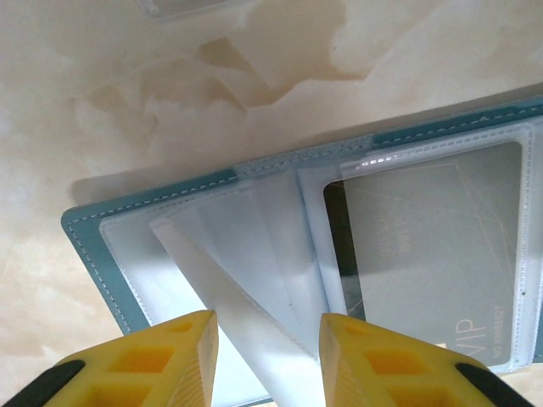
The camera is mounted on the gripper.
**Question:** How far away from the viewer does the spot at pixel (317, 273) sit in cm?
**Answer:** 11.3

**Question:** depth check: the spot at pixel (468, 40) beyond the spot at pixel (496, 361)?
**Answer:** no

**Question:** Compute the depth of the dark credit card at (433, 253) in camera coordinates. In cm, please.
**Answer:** 10.8

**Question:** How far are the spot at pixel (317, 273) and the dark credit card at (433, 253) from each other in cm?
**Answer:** 3.8

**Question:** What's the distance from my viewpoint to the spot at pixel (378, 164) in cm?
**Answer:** 9.7

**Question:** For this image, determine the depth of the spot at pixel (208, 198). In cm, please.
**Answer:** 10.6

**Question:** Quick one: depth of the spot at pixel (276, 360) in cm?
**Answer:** 11.8

